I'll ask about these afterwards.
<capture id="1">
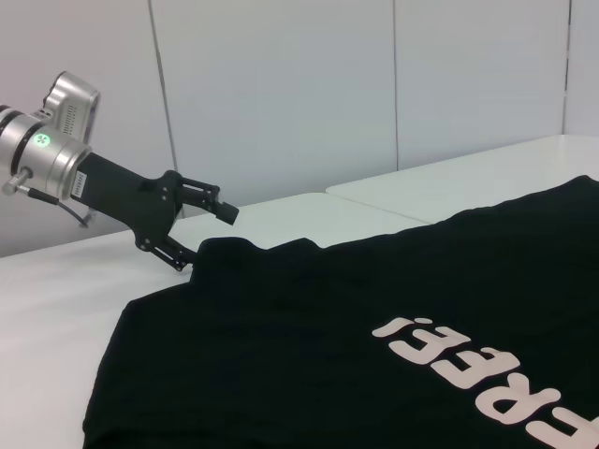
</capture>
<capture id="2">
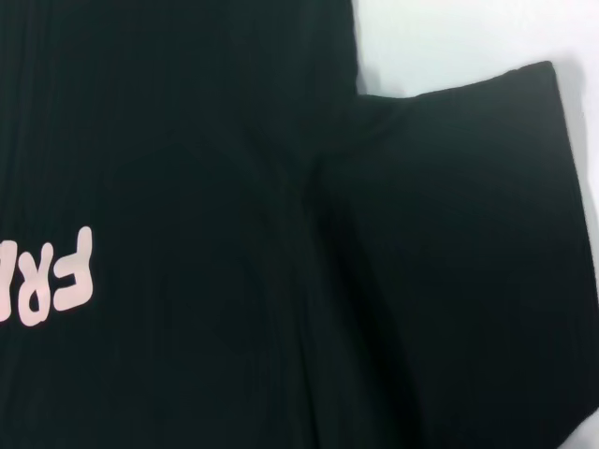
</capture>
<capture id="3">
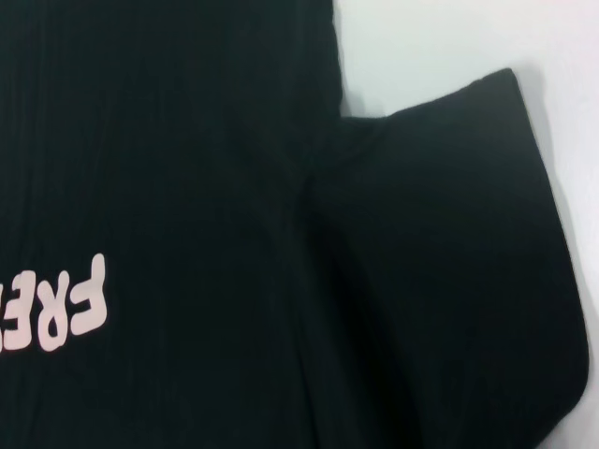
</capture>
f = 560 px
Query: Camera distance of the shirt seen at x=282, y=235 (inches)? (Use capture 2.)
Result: 10.1 in.
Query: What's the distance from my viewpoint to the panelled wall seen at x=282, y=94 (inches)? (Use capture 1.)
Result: About 34.8 in.
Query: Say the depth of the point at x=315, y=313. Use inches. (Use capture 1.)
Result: It's roughly 18.1 in from the lens.
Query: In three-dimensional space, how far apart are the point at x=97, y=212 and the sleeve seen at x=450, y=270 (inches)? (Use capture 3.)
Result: It comes to 9.5 in.
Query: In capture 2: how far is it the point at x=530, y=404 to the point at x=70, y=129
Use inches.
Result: Estimated: 12.4 in.
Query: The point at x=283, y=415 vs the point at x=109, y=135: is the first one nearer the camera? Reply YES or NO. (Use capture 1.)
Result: YES
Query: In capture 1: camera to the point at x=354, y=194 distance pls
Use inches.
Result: Its depth is about 34.0 in.
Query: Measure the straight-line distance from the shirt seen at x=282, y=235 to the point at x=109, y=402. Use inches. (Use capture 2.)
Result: That's roughly 5.2 in.
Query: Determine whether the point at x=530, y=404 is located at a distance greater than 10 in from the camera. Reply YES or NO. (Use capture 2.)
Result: NO
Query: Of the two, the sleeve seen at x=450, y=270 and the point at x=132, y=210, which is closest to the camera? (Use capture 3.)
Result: The sleeve seen at x=450, y=270, by the look of it.
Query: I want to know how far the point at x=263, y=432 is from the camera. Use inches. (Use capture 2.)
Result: About 9.5 in from the camera.
